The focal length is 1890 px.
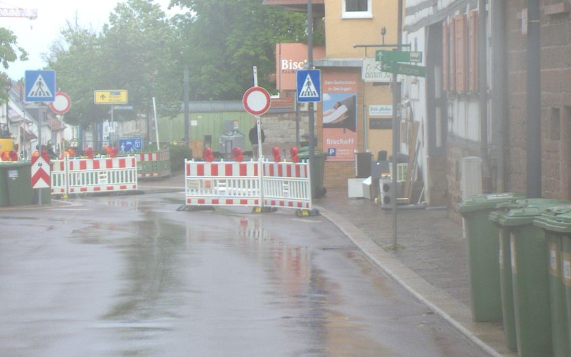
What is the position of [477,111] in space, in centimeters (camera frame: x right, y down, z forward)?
(313, -109, 3080)

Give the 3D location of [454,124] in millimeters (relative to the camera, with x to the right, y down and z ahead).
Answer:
(3331, -1046, 37184)

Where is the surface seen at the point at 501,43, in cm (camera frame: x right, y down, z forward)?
(319, -198, 2788)

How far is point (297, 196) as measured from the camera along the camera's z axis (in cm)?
3840

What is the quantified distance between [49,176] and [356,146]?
10.3 m

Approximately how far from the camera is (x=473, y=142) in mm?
31731

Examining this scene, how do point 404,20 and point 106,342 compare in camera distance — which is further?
point 404,20

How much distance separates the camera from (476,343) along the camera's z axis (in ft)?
49.1

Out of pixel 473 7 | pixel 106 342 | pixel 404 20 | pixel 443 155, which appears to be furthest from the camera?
pixel 404 20

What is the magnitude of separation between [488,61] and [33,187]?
1889 centimetres

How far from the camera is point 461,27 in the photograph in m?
32.9

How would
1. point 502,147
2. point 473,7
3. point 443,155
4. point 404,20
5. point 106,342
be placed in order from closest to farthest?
1. point 106,342
2. point 502,147
3. point 473,7
4. point 443,155
5. point 404,20

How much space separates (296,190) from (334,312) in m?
6.02

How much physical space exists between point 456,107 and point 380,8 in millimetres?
14467

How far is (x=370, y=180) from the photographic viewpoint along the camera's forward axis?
4299 cm

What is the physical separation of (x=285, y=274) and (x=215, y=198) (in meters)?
2.34

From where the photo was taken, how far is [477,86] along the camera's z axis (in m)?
29.9

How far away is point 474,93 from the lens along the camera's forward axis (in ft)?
104

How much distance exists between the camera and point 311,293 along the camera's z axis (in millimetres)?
43932

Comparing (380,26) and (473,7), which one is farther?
(380,26)

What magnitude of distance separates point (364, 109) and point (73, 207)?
10.7m

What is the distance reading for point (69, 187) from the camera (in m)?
51.4

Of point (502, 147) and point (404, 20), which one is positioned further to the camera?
point (404, 20)
